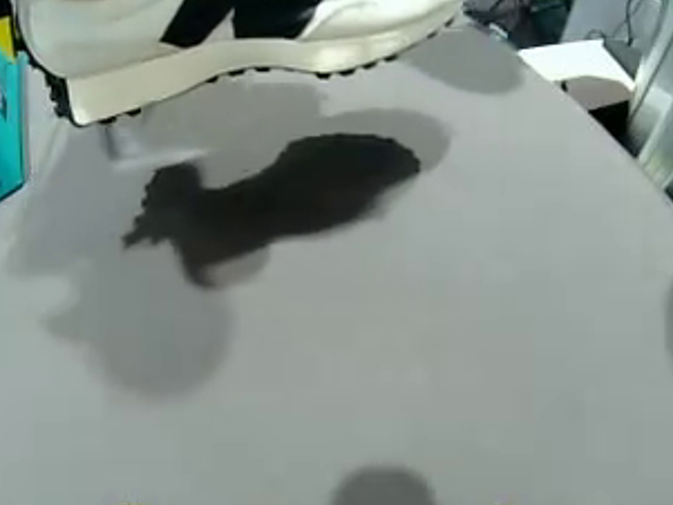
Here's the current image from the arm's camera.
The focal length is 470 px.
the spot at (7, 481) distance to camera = 273mm
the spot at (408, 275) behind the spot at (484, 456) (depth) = 79mm
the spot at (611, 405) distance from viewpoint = 305mm
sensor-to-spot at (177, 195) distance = 417mm
